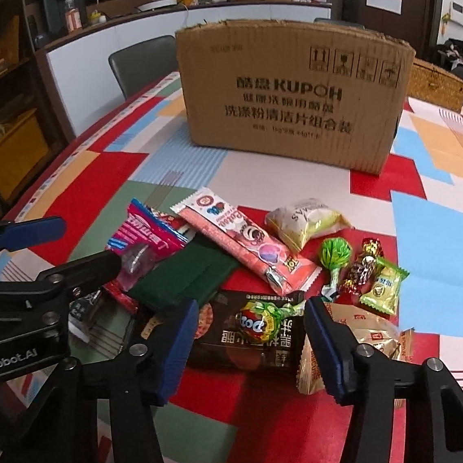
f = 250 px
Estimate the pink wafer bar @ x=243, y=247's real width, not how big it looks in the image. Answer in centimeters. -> 3.2 centimeters wide.
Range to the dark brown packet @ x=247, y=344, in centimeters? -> I'd estimate 13.9 centimeters.
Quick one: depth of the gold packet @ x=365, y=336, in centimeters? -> The gold packet @ x=365, y=336 sits about 11.6 centimeters away.
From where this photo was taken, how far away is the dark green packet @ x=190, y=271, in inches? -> Its depth is about 6.6 inches.
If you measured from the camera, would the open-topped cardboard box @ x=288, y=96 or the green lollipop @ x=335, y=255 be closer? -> That would be the green lollipop.
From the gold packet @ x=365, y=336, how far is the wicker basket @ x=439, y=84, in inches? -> Just about 25.4 inches.
